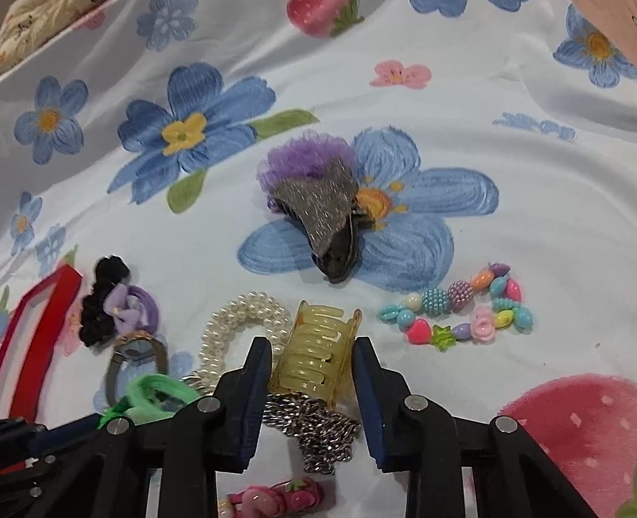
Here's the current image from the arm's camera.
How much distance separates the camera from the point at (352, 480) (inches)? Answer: 4
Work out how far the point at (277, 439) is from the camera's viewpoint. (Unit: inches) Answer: 5
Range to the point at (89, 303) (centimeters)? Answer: 22
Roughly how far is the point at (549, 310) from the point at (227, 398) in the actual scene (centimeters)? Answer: 15
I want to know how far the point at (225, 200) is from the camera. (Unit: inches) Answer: 11
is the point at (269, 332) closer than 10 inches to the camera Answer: Yes
